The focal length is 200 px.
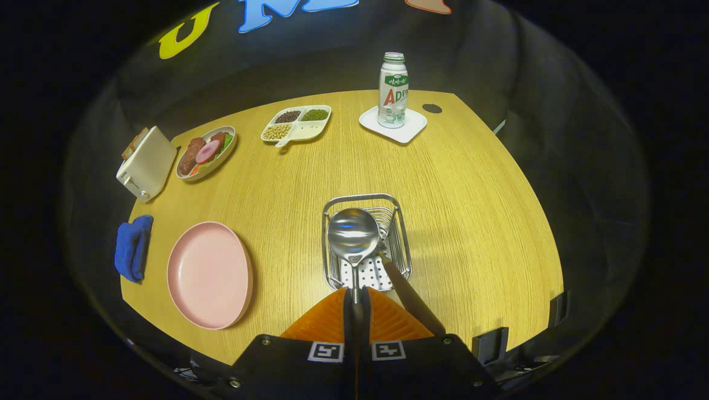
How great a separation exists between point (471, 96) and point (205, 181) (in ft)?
2.662

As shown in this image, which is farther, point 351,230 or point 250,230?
point 250,230

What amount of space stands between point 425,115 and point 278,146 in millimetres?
371

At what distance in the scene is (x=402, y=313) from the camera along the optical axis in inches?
3.75

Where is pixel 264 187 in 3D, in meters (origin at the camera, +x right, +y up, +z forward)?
(-0.164, 0.028, 0.333)

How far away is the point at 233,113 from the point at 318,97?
32.1 cm

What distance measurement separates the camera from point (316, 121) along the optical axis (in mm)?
418

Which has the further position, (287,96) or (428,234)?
(287,96)

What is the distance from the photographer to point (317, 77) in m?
0.459

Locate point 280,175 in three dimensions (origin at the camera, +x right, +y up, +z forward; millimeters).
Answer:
(-140, 53, 347)

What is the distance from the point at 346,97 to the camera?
515mm

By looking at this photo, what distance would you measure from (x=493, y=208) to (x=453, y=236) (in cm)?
11.1

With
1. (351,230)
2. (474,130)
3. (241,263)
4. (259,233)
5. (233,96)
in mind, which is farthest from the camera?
(233,96)

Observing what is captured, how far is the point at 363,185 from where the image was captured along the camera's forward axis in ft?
1.064

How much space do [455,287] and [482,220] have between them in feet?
0.448

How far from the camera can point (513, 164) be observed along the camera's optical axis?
341mm

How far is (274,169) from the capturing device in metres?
0.358

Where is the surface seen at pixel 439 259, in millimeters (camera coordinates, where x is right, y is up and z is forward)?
(118, -94, 243)

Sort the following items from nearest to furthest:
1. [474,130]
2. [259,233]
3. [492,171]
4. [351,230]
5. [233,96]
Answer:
[351,230], [259,233], [492,171], [474,130], [233,96]

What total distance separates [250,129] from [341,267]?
1.593ft

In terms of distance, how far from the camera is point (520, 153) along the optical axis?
1.479 ft

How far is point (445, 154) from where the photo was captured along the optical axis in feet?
1.183

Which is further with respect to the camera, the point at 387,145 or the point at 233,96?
the point at 233,96
